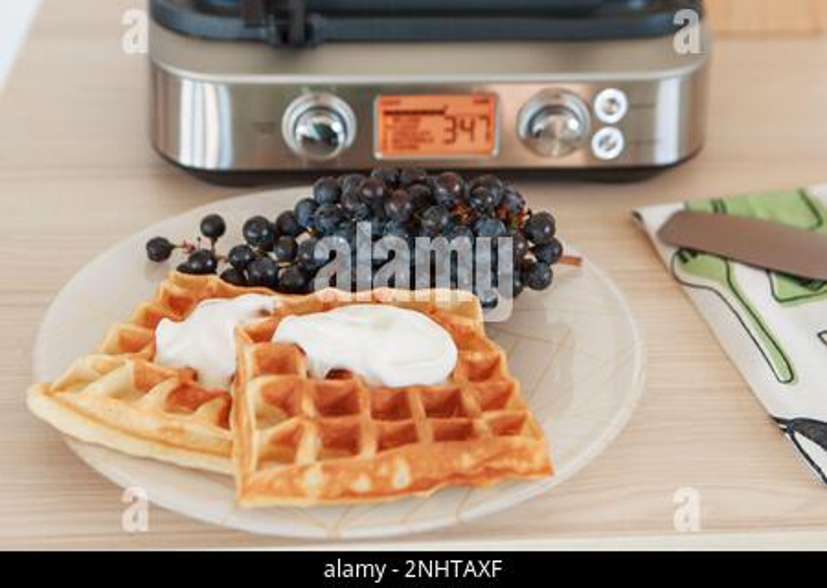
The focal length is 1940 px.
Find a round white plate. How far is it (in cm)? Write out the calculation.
Position in the image: (537, 344)
Opposite edges: (35, 366), (636, 399)
Size in the image = √((636 − 35)² + (399 − 366)²) = 602 px
Actual size ≈ 27.5 cm
Depth = focal length × actual size ÷ size in the image = 1940 × 27.5 ÷ 602 = 88.6 cm
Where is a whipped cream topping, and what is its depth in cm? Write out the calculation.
Position in the image: (373, 344)
Opposite edges: (276, 329), (456, 355)
Size in the image = √((456 − 276)² + (355 − 329)²) = 182 px
Actual size ≈ 7.9 cm
Depth = focal length × actual size ÷ size in the image = 1940 × 7.9 ÷ 182 = 84.2 cm
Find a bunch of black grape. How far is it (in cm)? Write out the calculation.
Position in the image: (386, 217)
Opposite edges: (147, 247), (552, 217)
Size in the image = √((552 − 147)² + (247 − 217)²) = 406 px
Actual size ≈ 19.0 cm
Depth = focal length × actual size ÷ size in the image = 1940 × 19.0 ÷ 406 = 90.8 cm
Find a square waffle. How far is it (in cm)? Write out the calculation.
Position in the image: (375, 419)
Opposite edges: (232, 427), (530, 412)
Size in the image = √((530 − 232)² + (427 − 412)²) = 298 px
Actual size ≈ 12.4 cm
Depth = focal length × actual size ÷ size in the image = 1940 × 12.4 ÷ 298 = 80.7 cm
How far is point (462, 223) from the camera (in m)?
0.896
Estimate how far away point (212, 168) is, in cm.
105.4
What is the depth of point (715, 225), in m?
1.020
